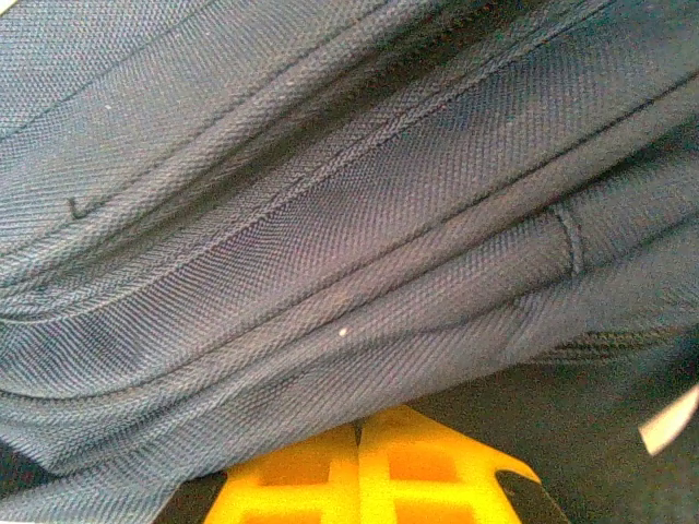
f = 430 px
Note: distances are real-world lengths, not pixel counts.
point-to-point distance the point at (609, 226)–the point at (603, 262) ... 0.7 cm.
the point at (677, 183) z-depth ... 7.7 cm.
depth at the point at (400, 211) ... 7.9 cm.
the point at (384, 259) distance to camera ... 8.0 cm.
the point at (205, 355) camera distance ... 8.3 cm.
